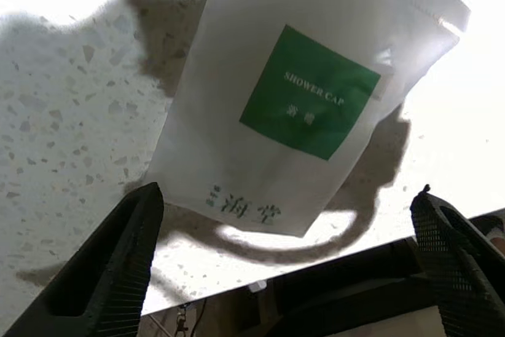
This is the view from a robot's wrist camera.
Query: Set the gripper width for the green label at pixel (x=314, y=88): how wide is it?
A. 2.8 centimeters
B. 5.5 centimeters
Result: A
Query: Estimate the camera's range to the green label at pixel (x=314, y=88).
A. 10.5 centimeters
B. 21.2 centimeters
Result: A
